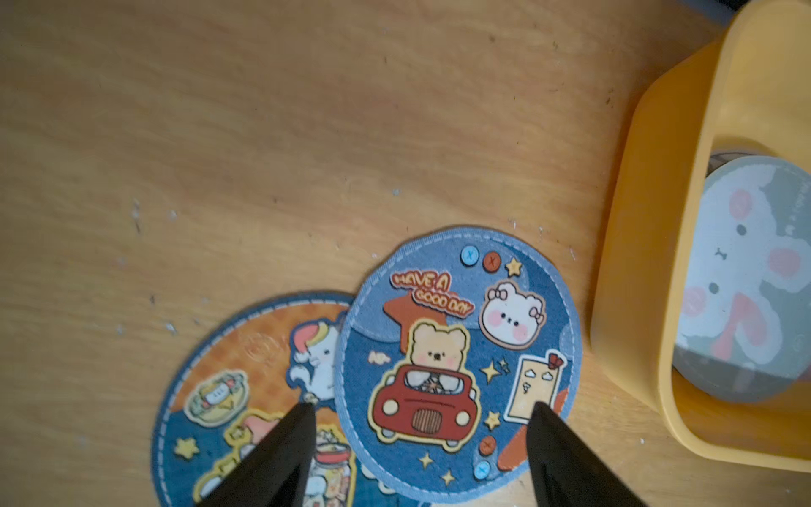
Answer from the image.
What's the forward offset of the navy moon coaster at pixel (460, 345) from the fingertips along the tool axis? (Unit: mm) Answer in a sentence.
The forward distance from the fingertips along the gripper's axis to the navy moon coaster at pixel (460, 345) is 90 millimetres.

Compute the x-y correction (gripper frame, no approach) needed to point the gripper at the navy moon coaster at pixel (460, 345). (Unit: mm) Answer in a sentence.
The sideways and vertical offset from the gripper's axis to the navy moon coaster at pixel (460, 345) is 37 millimetres right and 58 millimetres down.

